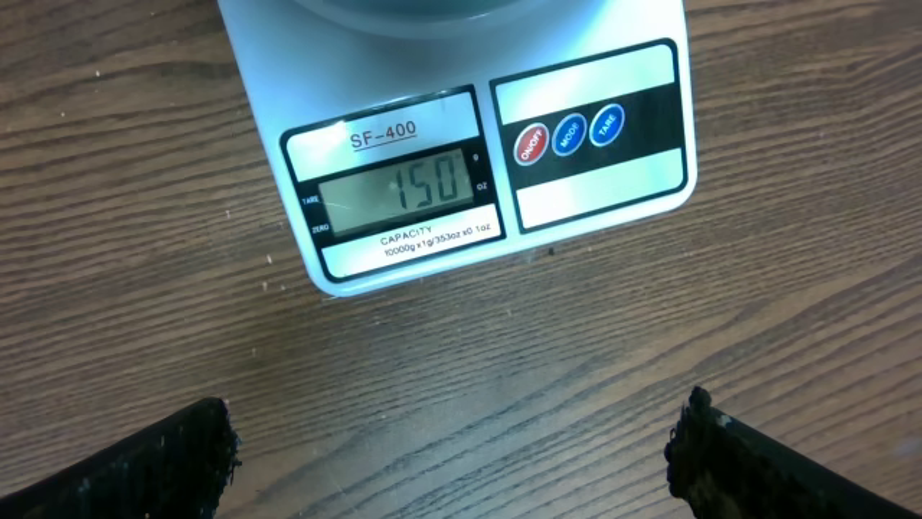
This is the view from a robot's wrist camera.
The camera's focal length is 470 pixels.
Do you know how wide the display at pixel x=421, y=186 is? Roughly 0.8 in
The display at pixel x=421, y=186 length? Roughly 2.0 in
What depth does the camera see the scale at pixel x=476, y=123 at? Roughly 6.4 in
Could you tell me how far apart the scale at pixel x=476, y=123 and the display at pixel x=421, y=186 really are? Roughly 1.1 in
